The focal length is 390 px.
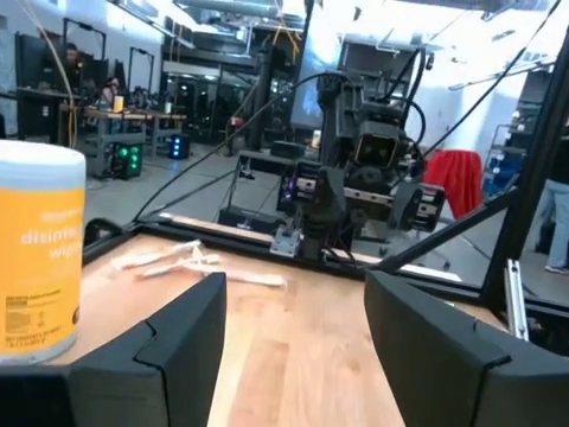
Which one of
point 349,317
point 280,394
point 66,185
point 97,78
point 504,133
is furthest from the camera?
point 504,133

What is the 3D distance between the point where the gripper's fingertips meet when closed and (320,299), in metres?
0.573

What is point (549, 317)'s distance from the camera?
762 mm

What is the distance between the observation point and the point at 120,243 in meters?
0.713

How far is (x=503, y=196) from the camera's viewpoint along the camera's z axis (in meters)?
0.730

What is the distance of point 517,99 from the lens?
5193mm

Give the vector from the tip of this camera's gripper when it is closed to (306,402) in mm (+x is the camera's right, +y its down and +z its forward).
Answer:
(21, 183, 300)

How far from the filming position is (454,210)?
3.241m

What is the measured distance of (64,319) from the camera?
38.7cm

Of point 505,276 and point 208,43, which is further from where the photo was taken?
point 208,43

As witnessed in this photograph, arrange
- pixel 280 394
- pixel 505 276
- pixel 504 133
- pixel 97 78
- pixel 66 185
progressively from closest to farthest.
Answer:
pixel 66 185 → pixel 280 394 → pixel 505 276 → pixel 97 78 → pixel 504 133

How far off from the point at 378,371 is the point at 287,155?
1024 millimetres

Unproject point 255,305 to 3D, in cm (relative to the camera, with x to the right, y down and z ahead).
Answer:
(-4.6, 14.4, 59.9)

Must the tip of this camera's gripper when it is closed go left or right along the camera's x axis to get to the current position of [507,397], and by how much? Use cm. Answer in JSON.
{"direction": "right", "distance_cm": 2.9}

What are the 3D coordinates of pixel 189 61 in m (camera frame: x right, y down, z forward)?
(-1.443, -2.294, 5.700)

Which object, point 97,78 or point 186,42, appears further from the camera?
point 186,42

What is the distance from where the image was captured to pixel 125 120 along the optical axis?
497.3 centimetres

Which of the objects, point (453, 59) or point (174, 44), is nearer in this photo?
point (453, 59)

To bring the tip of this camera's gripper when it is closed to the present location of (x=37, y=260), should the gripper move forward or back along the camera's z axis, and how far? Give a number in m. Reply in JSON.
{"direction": "forward", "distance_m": 0.234}

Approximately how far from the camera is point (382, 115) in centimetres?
51.8

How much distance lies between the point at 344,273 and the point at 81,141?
4719 millimetres

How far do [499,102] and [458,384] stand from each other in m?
6.001

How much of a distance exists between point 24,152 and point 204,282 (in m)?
0.338

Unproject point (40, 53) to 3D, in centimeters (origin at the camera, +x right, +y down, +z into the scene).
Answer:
(-262.8, -172.2, 394.7)

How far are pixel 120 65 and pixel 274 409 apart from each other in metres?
5.703

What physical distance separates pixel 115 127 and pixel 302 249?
485.0cm

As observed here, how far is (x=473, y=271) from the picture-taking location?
3572mm
